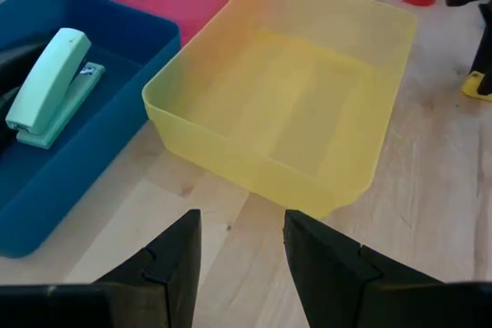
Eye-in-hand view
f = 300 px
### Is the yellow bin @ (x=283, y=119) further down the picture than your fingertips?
No.

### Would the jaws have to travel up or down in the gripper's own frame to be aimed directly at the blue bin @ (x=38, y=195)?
In gripper coordinates, pointing straight at the blue bin @ (x=38, y=195) requires the gripper to move down.

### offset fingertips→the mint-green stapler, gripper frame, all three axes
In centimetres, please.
The move is 15.7 cm to the left, 3.3 cm up and 17.8 cm forward.

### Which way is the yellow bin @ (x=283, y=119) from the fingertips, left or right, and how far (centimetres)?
Best guess: 6.4 cm to the right.

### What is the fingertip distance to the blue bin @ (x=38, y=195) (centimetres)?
15.9 cm.

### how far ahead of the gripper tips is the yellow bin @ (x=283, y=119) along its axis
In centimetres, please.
21.2 cm along the approach axis.

